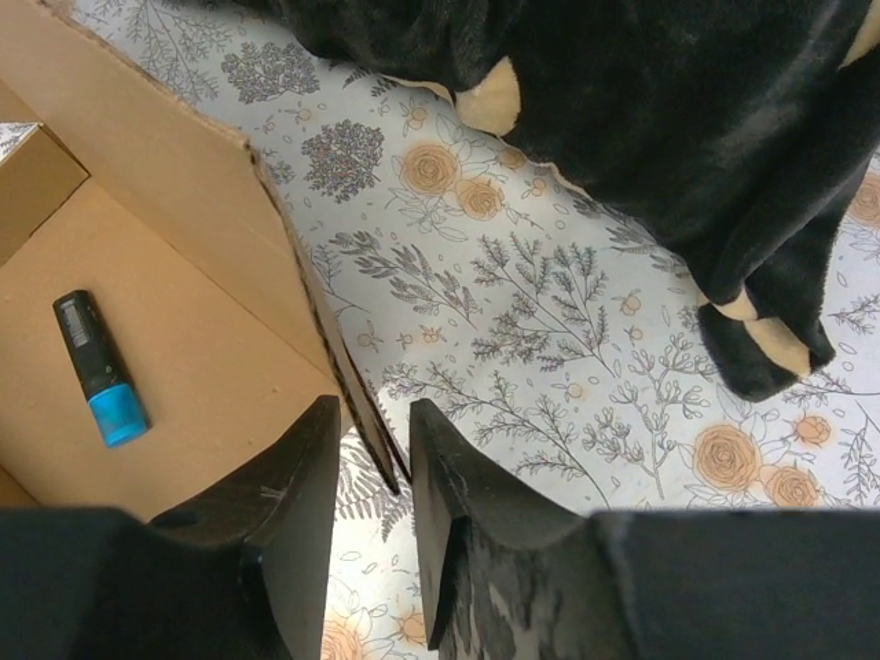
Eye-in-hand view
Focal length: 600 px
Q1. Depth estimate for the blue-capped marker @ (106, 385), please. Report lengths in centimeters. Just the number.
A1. 36.4

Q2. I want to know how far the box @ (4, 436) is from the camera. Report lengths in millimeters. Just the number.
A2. 377

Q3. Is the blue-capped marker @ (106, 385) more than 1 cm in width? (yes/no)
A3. yes

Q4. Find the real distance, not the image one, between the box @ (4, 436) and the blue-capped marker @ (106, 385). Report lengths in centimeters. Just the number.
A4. 8.1

